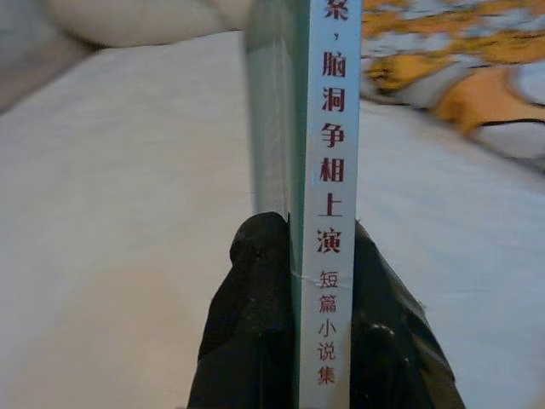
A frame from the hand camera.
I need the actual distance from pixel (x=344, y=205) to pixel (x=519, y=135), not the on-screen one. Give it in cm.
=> The estimated distance from pixel (x=519, y=135) to pixel (x=344, y=205) is 43.1 cm.
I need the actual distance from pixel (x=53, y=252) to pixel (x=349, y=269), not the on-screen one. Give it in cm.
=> The estimated distance from pixel (x=349, y=269) to pixel (x=53, y=252) is 44.3 cm.
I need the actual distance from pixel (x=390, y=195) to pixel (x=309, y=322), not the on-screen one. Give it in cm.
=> The estimated distance from pixel (x=309, y=322) to pixel (x=390, y=195) is 36.4 cm.
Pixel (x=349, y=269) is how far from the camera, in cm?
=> In this image, the depth of pixel (x=349, y=269) is roughly 6.2 cm.
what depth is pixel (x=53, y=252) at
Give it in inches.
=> Along the camera's viewing axis, pixel (x=53, y=252) is 16.0 in out.
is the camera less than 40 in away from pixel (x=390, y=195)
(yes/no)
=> yes
